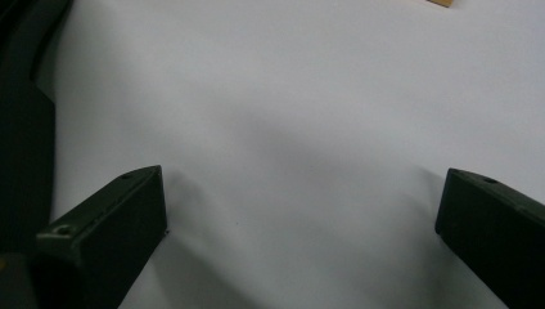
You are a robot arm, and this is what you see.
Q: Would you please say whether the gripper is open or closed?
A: Open
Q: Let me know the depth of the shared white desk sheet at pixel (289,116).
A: Close to 14.3 centimeters.
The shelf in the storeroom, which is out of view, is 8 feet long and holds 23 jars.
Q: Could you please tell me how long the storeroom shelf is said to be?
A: The storeroom shelf is said to be 8 feet long.
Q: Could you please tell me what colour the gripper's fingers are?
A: Black
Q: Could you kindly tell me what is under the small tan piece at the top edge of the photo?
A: A plain white surface
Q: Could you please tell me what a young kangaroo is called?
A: A young kangaroo is called a joey.
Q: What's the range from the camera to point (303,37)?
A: 16.2 centimeters.
